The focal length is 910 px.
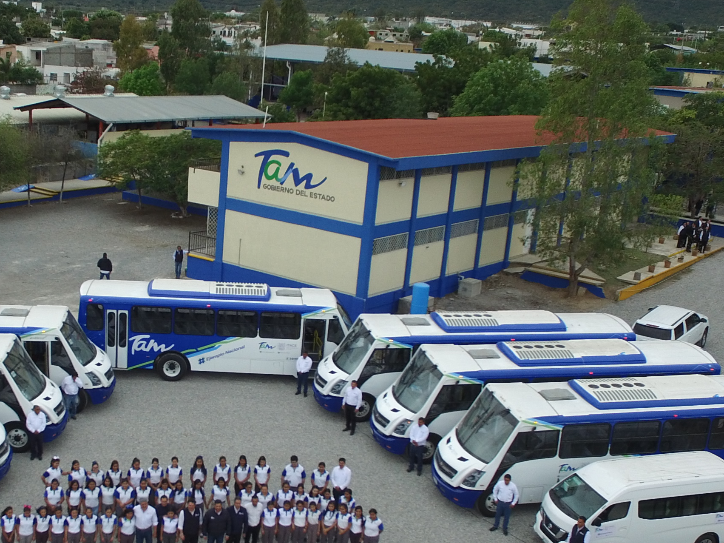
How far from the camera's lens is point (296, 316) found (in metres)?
20.2

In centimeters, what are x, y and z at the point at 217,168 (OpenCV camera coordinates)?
(-573, -407, 3586)

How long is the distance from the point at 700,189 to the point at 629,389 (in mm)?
28344

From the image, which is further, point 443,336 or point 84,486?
point 443,336

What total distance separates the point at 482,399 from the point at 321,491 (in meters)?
3.35

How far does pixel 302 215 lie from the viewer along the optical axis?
26613mm

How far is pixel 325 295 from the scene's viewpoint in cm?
2095

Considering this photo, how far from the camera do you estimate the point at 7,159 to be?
35046 mm

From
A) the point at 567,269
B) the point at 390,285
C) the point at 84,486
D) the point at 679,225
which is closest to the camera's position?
the point at 84,486

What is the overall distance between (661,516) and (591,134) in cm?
1605

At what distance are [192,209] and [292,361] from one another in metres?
19.3

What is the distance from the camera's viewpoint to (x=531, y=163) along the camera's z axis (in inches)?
1172

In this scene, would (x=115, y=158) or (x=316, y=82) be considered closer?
(x=115, y=158)

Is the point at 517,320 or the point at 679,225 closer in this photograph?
the point at 517,320

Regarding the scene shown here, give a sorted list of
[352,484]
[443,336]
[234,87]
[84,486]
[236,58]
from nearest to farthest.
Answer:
[84,486] < [352,484] < [443,336] < [234,87] < [236,58]

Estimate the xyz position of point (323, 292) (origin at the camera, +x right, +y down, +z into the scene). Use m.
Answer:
(-0.93, 0.49, 21.23)

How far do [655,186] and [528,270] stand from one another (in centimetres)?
571

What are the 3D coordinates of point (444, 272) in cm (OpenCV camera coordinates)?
(243, 6, 2911)

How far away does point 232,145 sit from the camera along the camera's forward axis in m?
27.5

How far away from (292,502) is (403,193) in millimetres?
14254

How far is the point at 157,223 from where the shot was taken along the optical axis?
36.2 metres

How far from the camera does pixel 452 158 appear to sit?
1067 inches

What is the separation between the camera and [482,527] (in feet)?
49.7
